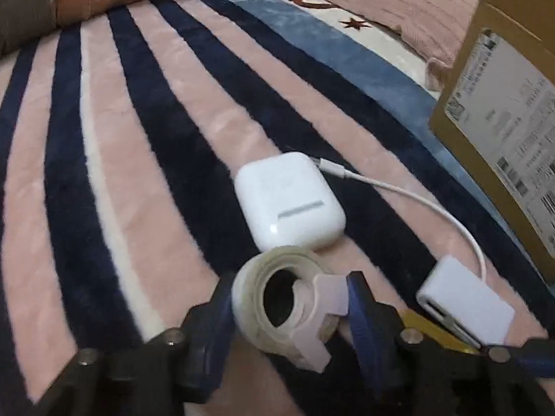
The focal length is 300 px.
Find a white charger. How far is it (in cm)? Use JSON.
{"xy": [289, 204], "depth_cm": 13.2}
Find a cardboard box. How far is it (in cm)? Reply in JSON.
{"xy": [541, 121], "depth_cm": 12.0}
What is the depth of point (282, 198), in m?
0.13
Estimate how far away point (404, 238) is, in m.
0.15
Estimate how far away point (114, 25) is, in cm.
28.1
